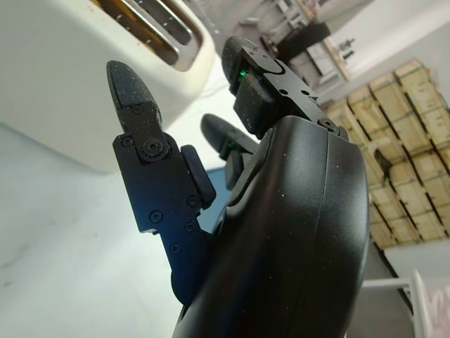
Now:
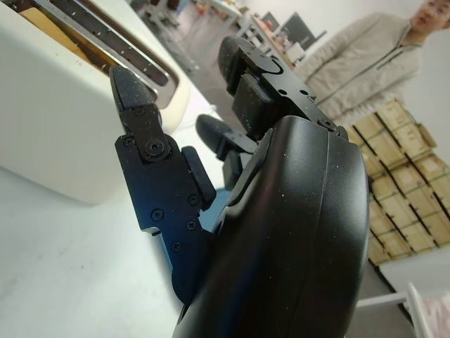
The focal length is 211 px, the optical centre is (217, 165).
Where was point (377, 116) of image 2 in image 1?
[406, 97]
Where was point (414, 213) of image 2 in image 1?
[429, 201]
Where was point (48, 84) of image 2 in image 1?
[55, 35]
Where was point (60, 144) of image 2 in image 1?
[70, 106]
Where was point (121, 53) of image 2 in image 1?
[140, 2]
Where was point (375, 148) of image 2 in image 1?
[399, 132]
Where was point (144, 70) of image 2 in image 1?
[164, 25]
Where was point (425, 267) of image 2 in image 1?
[432, 256]
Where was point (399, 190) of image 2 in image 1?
[417, 177]
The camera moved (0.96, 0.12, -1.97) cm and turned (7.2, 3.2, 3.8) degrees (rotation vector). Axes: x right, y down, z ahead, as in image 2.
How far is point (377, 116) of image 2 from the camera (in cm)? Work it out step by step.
In image 1: (406, 97)
Lens distortion: small
Without the rotation = (406, 97) rotated by (-7.2, -3.2, -3.8) degrees = (376, 117)
Parallax in x = 376 - 377 = -1 px, too small to triangulate
Depth ≈ 269.0 cm
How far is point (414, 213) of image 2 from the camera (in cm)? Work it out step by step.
In image 1: (429, 201)
Lens distortion: too large to triangulate
Depth ≈ 280.4 cm
